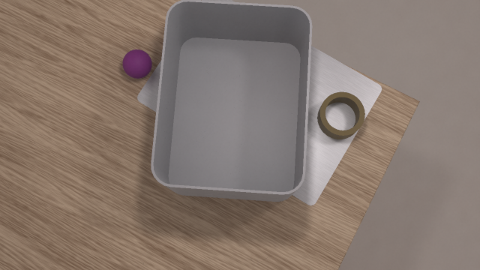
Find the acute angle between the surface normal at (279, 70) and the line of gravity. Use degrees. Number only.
0

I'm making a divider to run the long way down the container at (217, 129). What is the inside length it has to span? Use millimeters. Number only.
369

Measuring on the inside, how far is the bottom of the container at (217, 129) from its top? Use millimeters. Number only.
197

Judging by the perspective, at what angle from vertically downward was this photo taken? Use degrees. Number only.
11

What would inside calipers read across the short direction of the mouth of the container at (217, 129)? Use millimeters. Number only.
284

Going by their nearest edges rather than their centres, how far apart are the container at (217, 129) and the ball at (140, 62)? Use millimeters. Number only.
53

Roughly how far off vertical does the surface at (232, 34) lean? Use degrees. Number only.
0

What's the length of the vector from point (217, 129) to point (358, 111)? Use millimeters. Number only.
322

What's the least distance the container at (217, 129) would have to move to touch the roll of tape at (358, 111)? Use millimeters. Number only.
41

